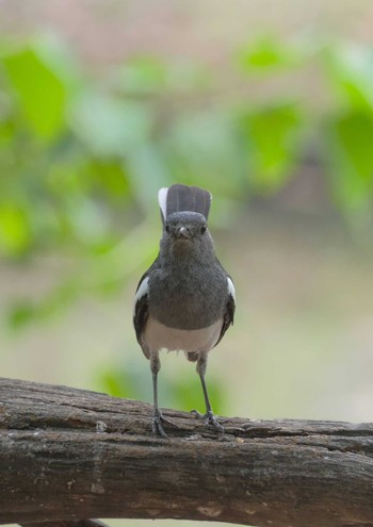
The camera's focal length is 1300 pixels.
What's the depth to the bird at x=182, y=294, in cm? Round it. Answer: 77cm
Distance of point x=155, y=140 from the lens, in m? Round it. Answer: 0.90m
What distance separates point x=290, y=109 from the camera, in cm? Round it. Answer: 87cm
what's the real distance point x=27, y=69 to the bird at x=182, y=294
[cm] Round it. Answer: 18cm
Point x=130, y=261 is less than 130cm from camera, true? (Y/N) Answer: Y
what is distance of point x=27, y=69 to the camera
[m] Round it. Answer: 0.82m
